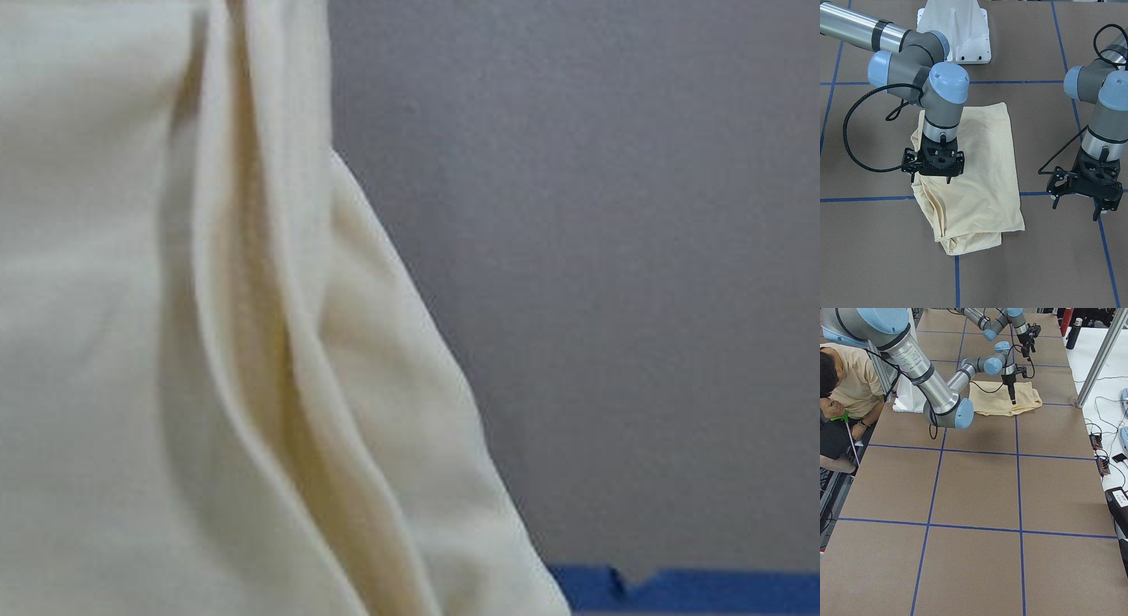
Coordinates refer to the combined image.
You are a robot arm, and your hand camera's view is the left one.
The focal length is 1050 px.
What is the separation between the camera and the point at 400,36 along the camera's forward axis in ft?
0.83

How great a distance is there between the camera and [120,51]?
0.22 metres

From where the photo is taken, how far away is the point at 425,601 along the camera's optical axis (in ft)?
0.69

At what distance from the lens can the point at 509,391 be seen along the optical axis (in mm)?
235

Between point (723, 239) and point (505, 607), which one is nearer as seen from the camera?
point (505, 607)

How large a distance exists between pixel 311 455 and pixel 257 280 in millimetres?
38

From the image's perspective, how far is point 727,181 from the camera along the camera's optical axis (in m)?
0.26

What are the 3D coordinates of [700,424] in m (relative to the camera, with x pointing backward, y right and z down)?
(-0.241, 0.067, 0.027)

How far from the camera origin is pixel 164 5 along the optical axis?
0.23 meters

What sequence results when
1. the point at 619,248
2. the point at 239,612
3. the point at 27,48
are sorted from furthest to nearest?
the point at 619,248 > the point at 27,48 > the point at 239,612

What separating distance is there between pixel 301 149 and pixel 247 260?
0.03m

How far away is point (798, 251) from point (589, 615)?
10.4cm

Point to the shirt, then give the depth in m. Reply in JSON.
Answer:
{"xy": [3, 416], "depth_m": 0.201}

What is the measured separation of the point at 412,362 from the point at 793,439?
95 mm

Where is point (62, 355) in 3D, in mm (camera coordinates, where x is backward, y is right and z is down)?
(-204, -66, 9)

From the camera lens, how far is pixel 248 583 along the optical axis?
0.655 ft

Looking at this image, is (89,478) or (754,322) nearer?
(89,478)

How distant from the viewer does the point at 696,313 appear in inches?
9.77
